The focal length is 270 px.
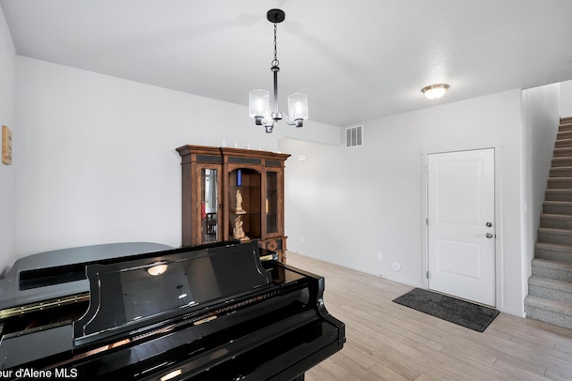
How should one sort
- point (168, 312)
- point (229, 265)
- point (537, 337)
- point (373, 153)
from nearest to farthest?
point (168, 312) → point (229, 265) → point (537, 337) → point (373, 153)

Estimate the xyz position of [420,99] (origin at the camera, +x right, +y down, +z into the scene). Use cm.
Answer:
(173, -118, 358)

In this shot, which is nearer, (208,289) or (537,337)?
(208,289)

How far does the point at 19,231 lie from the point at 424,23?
357 centimetres

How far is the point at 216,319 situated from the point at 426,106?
3.96 m

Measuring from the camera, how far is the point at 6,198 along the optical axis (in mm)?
1880

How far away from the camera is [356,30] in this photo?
199cm

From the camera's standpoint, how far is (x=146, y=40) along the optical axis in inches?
82.8

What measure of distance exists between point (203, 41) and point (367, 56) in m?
1.38

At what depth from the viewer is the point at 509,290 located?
3.33 metres

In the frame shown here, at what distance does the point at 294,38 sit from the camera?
208cm

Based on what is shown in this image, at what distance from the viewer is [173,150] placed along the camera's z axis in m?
3.13

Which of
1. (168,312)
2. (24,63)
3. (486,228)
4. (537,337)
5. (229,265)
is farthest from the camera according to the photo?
(486,228)

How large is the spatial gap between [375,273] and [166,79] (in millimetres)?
4189

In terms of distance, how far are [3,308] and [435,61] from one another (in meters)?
3.36

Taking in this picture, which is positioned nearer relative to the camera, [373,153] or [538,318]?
[538,318]

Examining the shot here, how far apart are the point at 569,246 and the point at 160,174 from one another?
5.15 meters

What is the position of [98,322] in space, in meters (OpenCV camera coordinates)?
(-0.76, 0.53, 1.09)

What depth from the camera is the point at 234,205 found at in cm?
340

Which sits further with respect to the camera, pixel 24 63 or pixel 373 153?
pixel 373 153

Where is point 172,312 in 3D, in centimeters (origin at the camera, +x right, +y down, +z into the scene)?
(-52, 56, 123)

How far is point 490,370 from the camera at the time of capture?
2.31 metres

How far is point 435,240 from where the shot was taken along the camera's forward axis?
397 centimetres
